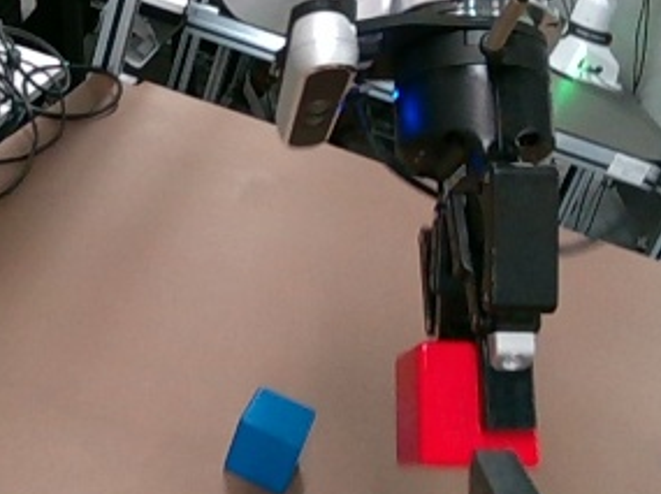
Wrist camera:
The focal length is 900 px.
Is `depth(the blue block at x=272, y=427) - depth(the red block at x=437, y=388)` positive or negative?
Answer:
positive
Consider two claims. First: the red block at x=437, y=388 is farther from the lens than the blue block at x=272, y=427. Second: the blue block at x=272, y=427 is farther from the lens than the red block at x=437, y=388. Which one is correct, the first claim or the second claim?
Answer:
the second claim
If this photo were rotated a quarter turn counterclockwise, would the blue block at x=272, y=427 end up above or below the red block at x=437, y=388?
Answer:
below
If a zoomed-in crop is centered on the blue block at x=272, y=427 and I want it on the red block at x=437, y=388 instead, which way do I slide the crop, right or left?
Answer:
right
